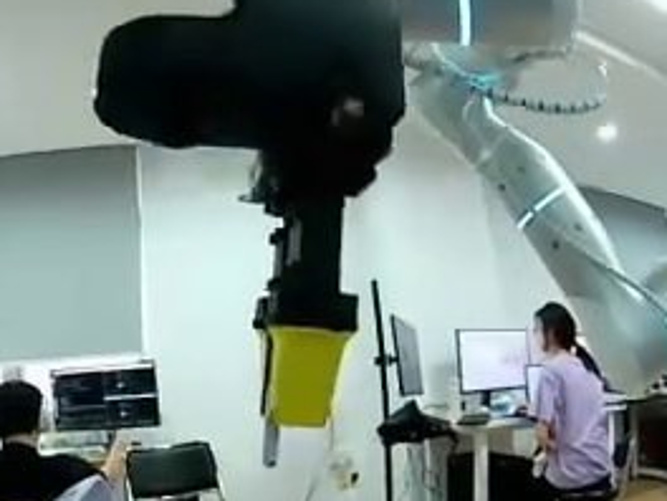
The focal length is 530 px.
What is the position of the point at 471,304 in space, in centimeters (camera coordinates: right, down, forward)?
(88.9, 30.3, 334.8)

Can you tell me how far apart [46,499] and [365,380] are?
2104 millimetres

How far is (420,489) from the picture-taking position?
2.691 meters

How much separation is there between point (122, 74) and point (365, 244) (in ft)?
10.011

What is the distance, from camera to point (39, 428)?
1.415 meters

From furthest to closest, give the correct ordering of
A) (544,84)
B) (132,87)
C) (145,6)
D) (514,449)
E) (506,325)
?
1. (506,325)
2. (514,449)
3. (544,84)
4. (145,6)
5. (132,87)

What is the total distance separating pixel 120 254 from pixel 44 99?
0.988 metres

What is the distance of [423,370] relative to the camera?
308.1 centimetres

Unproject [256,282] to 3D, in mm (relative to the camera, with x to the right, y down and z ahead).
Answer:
(-446, 184, 3068)

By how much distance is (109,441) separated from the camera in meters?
2.386

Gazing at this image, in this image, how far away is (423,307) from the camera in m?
3.212

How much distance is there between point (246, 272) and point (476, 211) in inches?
63.82

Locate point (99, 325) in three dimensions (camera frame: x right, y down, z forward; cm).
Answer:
(-126.4, 37.9, 267.9)

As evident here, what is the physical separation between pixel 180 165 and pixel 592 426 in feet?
8.511

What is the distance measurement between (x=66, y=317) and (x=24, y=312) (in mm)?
251

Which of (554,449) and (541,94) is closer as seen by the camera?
(554,449)

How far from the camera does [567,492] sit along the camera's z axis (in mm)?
1944

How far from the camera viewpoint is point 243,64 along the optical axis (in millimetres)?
173

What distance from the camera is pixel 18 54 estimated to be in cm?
192.8

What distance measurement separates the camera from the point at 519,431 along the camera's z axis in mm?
2987

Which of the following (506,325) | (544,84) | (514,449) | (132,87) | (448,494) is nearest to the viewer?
(132,87)

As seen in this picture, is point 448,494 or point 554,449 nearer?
point 554,449

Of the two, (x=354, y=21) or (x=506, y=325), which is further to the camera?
(x=506, y=325)
